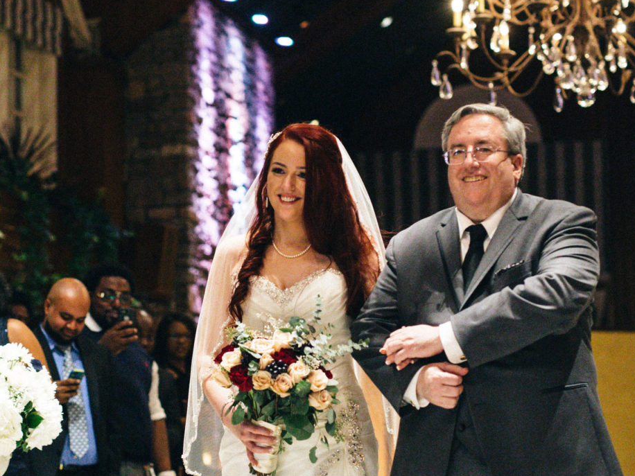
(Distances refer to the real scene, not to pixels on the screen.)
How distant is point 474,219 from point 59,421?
155cm

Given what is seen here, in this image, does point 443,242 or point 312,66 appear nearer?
point 443,242

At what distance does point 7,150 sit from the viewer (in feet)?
33.5

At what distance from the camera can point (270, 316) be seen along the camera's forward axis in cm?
379

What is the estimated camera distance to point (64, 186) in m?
10.7

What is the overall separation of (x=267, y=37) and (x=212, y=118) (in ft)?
6.10

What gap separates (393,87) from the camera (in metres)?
17.2

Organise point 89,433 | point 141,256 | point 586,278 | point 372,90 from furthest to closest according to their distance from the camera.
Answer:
point 372,90 → point 141,256 → point 89,433 → point 586,278

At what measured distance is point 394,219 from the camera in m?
15.8

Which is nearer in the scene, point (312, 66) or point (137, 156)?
point (137, 156)

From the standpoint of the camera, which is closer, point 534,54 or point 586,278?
point 586,278

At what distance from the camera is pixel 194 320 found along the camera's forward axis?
8029 mm

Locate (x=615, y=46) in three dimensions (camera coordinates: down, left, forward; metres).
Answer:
(-1.22, -1.89, 8.89)

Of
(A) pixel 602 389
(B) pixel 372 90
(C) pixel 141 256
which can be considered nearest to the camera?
(C) pixel 141 256

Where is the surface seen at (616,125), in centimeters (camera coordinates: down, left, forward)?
(-129, -343, 1603)

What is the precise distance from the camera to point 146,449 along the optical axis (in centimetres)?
603

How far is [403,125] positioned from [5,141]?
730 centimetres

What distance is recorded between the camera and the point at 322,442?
363 centimetres

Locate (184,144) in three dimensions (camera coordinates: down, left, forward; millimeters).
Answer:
(-809, 1148, 11876)

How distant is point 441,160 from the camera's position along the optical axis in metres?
16.5

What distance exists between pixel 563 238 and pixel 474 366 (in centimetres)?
40

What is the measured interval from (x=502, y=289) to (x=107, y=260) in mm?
7917

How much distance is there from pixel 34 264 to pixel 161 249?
161cm
